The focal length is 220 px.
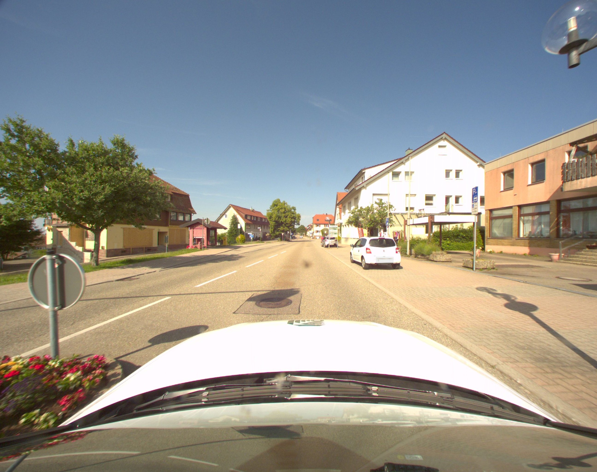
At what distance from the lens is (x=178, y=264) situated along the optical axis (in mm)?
13505

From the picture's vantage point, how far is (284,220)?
6098 cm

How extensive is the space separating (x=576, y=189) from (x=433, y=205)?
15.9 m

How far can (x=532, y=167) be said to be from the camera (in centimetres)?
1560

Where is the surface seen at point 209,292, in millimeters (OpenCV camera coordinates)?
(-2662, 1630, 6389)

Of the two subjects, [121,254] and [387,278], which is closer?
[387,278]

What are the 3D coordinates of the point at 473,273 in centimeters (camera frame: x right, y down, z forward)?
(657, 148, 858)

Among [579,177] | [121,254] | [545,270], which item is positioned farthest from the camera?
[121,254]

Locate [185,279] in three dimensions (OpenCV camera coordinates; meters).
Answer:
(-4.46, 1.70, 8.53)

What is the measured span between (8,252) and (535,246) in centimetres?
7751

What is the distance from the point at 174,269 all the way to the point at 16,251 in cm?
5782

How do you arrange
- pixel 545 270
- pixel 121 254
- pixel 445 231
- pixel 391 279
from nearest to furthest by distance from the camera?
pixel 391 279, pixel 545 270, pixel 445 231, pixel 121 254

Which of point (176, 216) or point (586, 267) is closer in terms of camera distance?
point (586, 267)

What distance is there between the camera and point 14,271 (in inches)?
1004

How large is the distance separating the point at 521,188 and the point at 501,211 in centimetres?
235

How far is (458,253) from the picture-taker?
17.9 meters

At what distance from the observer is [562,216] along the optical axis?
14037 millimetres

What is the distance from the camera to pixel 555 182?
45.8ft

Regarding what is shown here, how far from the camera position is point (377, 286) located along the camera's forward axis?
6.60 meters

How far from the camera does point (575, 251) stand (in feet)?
42.4

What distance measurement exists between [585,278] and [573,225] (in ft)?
29.6

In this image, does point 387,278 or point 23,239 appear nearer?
point 387,278

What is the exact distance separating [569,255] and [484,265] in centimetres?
675
